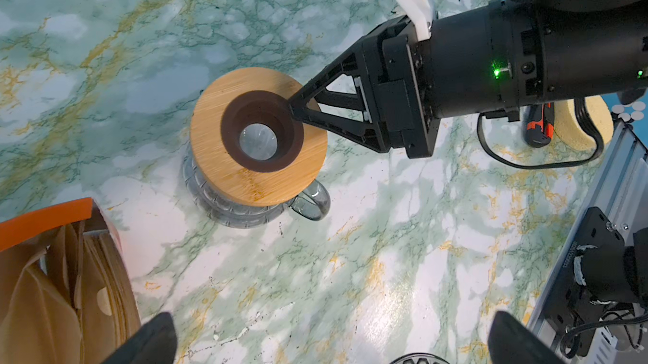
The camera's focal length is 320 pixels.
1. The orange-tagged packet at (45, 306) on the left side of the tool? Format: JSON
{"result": true}
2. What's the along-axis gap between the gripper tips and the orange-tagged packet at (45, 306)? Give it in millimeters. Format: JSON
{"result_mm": 55}
